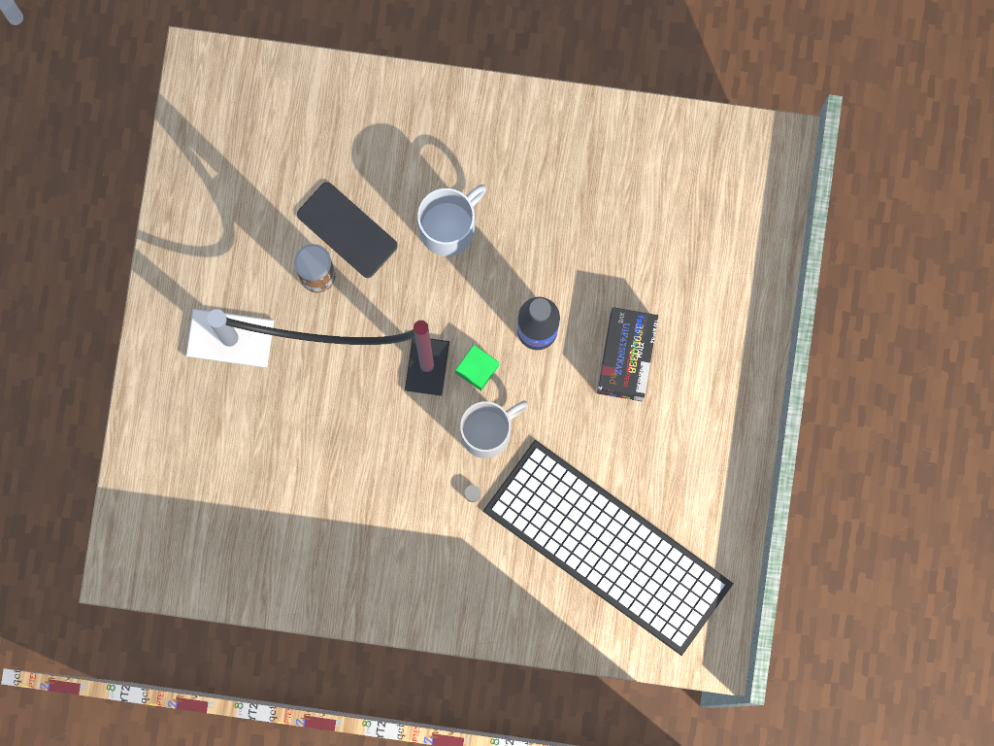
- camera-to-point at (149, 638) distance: 17.5 feet.
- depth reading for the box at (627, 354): 14.4 feet.
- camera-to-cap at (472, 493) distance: 14.5 feet.
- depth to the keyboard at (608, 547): 14.5 feet.
